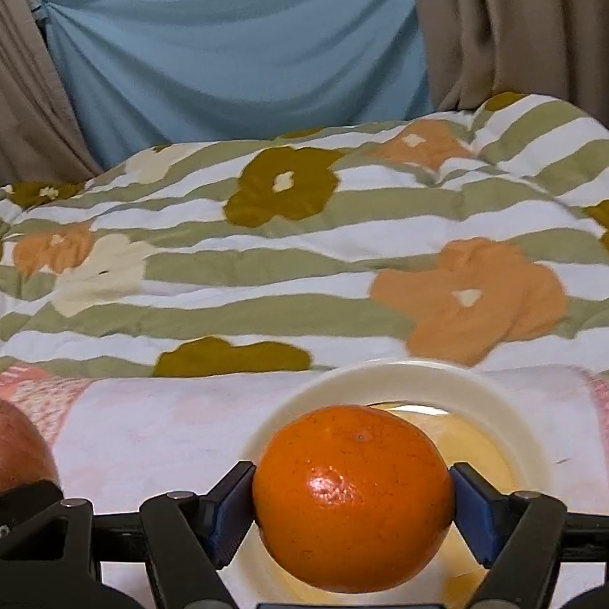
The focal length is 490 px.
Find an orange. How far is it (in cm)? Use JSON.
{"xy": [353, 501], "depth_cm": 11.2}
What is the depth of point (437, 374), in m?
0.324
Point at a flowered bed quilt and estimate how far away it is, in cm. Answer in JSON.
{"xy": [342, 267], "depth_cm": 76.4}
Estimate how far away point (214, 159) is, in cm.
105.2
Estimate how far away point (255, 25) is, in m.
1.158
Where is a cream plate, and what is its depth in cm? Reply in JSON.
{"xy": [480, 389], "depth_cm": 30.9}
